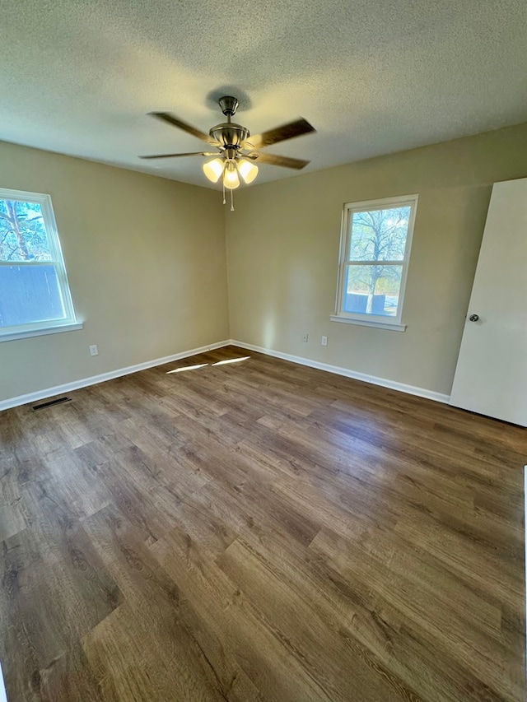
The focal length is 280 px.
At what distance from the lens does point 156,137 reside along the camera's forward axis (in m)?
2.43

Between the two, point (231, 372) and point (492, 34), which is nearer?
point (492, 34)

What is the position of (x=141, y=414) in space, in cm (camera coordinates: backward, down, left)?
(-271, 62, 120)

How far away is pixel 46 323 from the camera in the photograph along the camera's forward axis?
9.93 ft

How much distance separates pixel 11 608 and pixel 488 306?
3635mm

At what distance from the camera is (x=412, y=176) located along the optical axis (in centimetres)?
271

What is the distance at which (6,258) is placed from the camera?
2.67 meters

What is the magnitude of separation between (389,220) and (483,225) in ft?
2.79

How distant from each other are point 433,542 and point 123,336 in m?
3.68

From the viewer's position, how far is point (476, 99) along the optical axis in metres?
1.85

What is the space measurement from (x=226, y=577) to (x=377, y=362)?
271 cm

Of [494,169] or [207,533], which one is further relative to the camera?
[494,169]

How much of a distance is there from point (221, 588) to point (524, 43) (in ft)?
9.89

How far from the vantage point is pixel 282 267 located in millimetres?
3939

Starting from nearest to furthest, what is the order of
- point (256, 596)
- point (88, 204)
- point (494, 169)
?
point (256, 596) → point (494, 169) → point (88, 204)

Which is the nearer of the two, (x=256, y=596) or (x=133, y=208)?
(x=256, y=596)

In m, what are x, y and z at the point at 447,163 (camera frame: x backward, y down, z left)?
(-2.52, -1.70, -1.67)

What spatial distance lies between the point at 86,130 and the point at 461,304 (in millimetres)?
3665

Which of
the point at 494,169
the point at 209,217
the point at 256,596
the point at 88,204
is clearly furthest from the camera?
the point at 209,217

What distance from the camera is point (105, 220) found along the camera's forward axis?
126 inches

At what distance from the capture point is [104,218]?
3.19 m

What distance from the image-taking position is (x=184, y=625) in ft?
3.73

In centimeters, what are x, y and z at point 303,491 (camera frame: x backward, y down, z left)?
(-181, 92, -26)
